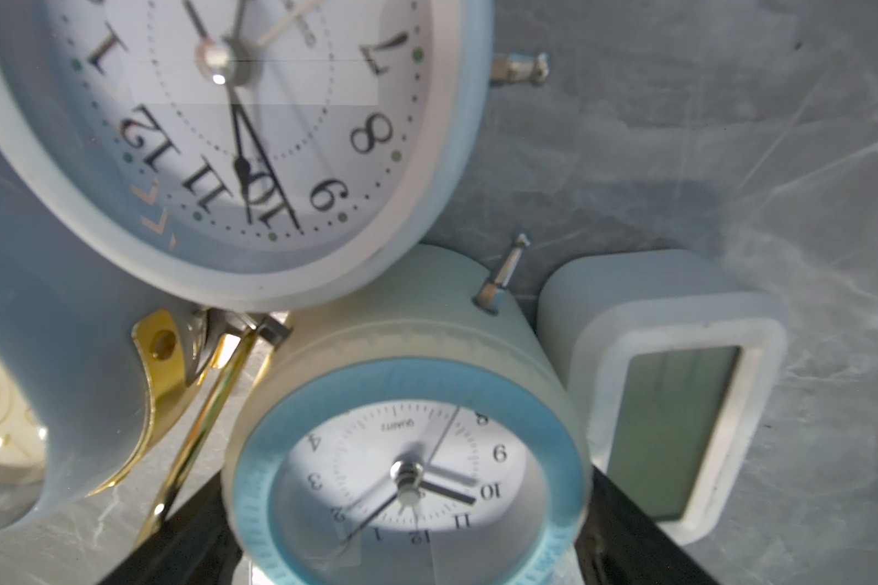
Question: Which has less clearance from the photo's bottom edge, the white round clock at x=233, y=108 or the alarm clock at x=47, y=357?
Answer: The alarm clock.

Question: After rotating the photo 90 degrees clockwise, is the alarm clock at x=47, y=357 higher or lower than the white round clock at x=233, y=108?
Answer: Higher.

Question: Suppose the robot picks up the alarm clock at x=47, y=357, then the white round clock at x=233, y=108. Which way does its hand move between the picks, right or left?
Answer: Right.

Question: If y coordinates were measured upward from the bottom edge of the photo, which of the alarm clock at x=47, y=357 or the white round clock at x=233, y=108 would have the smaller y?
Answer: The alarm clock.

